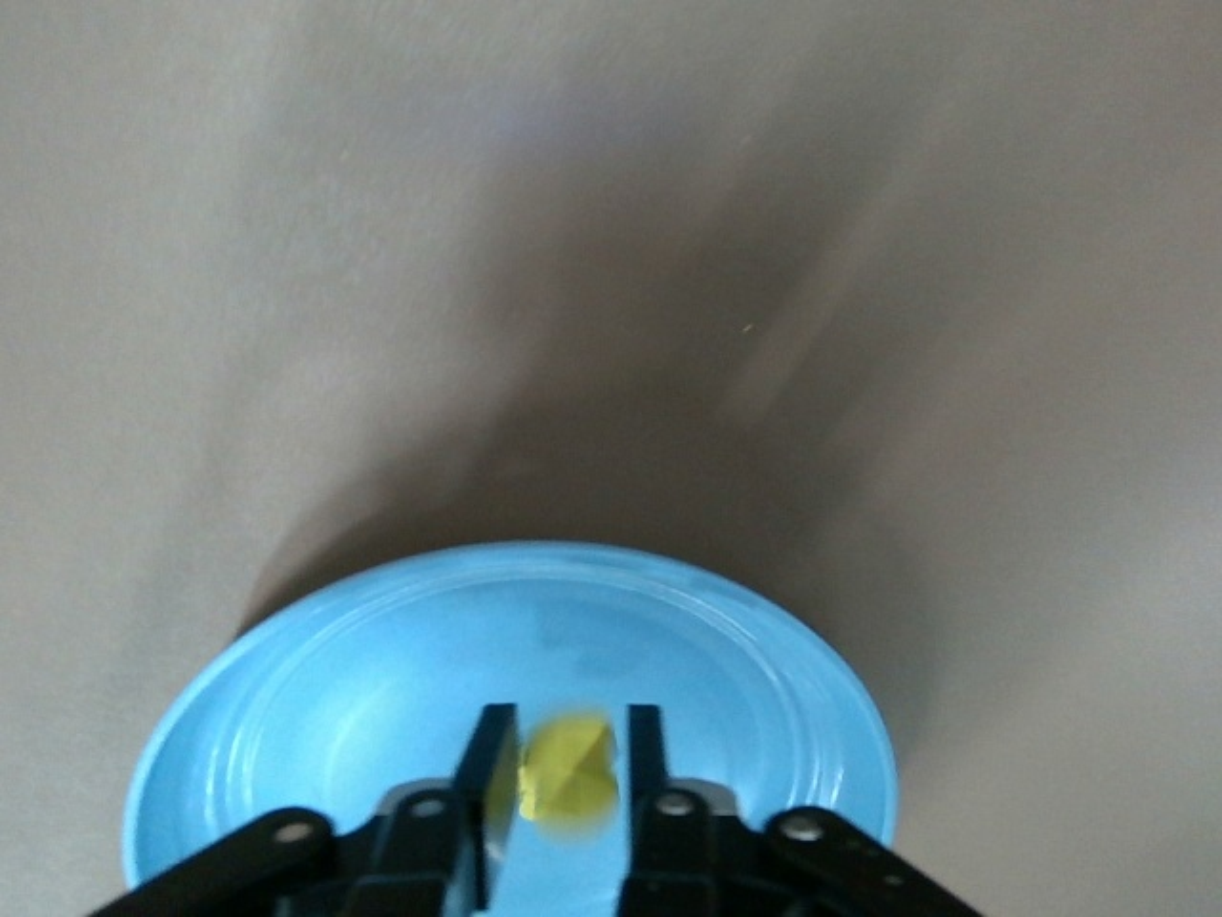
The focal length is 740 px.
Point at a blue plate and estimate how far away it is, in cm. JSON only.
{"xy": [350, 698], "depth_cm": 18.6}
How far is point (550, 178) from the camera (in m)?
0.149
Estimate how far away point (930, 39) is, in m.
0.146
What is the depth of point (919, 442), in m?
0.182
